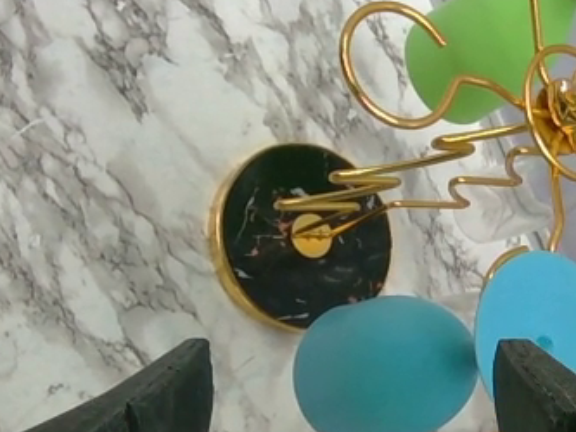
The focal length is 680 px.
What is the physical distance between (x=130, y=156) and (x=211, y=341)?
14.8cm

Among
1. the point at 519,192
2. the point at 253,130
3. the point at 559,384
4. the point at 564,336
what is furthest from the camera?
the point at 253,130

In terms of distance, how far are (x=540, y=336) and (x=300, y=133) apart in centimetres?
36.2

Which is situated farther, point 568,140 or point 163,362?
point 568,140

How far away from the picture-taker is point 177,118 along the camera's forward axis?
0.546 meters

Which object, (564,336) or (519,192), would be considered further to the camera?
(519,192)

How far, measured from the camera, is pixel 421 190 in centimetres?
62.9

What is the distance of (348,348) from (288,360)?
0.201 meters

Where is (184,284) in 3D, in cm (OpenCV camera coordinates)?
(-7.5, 5.1, 51.6)

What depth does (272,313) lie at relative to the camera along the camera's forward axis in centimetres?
51.8

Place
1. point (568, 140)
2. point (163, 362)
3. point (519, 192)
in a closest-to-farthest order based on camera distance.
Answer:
point (163, 362) < point (568, 140) < point (519, 192)

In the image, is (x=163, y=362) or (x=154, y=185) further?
(x=154, y=185)

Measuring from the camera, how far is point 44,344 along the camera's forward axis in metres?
0.469

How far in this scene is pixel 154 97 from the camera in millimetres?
542

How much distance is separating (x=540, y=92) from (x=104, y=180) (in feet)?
1.046

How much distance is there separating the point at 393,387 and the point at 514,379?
20.2 cm

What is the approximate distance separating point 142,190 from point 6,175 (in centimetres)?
8.9

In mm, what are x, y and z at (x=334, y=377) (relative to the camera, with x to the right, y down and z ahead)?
(24, 83, 345)

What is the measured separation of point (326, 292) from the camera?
54.1 centimetres

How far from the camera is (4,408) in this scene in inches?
17.72

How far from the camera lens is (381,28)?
2.142 ft

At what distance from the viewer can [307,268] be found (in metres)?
0.539

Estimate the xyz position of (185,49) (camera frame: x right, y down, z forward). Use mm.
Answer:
(-78, -130, 563)
